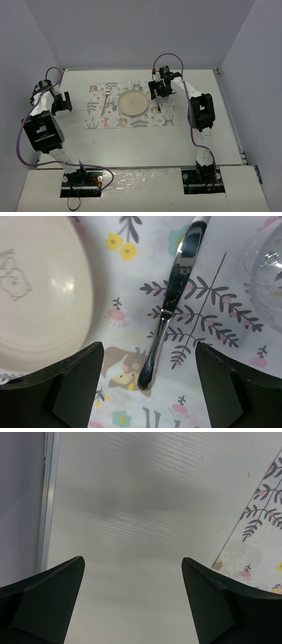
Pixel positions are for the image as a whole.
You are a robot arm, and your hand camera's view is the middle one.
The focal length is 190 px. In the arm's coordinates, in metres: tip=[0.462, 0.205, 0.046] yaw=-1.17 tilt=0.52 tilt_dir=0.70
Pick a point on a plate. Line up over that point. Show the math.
Plate: pixel (33, 300)
Spot straight below the gripper: (155, 326)
Error right in the image ≈ -0.129 m
Error up in the image ≈ 0.021 m
Image right, in the arm's axes = (cos(yaw), sin(yaw)) = (cos(-1.17), sin(-1.17)) = (0.390, -0.921)
Image up, in the arm's axes = (-sin(yaw), cos(yaw)) = (0.921, 0.390)
Move = error right × image right + error up × image up = -0.129 × (0.390, -0.921) + 0.021 × (0.921, 0.390) = (-0.031, 0.127) m
Target = tip + move = (0.462, 0.205) + (-0.031, 0.127) = (0.431, 0.332) m
Length of the move = √((-0.031)² + 0.127²) = 0.131 m
Lined up to begin with (within 0.02 m)? 0.131 ≥ 0.02, so no
